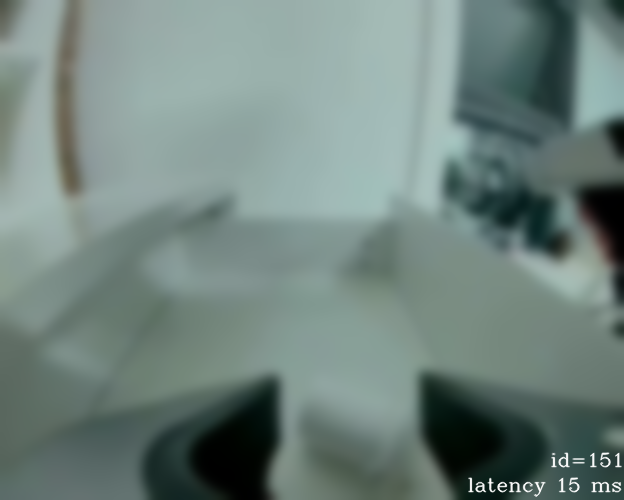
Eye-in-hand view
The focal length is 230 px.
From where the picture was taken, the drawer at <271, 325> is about 22.2 cm away.
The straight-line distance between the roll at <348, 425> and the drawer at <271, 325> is 14.1 cm.
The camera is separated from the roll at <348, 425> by 9.3 cm.
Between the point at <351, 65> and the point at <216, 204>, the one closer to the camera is the point at <216, 204>.
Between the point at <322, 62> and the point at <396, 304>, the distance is 60.2 cm.
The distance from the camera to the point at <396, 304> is 24.4 cm.
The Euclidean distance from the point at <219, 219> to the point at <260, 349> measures 17.1 cm.
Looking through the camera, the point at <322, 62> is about 49.8 cm away.
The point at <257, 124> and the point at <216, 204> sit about 37.2 cm from each other.
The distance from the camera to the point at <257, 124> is 56.4 cm.
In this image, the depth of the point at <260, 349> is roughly 19.3 cm.
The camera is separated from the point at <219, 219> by 28.6 cm.
